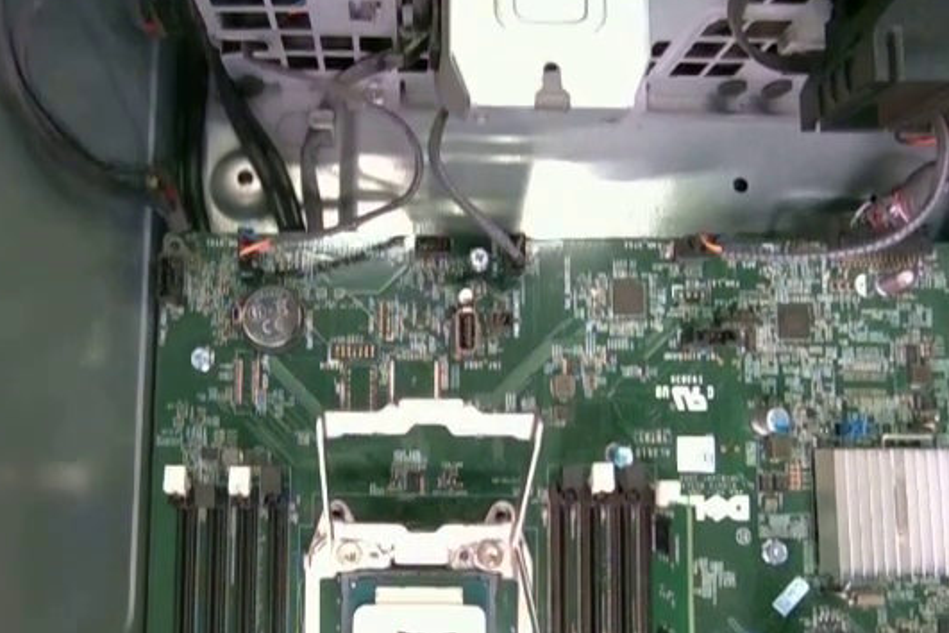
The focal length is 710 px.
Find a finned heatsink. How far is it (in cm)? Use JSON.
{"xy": [889, 514], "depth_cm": 23.0}
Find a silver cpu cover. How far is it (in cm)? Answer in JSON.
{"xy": [415, 553], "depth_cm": 23.1}
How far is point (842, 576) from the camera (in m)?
0.228
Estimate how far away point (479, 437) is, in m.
0.239
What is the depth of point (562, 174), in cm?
26.2
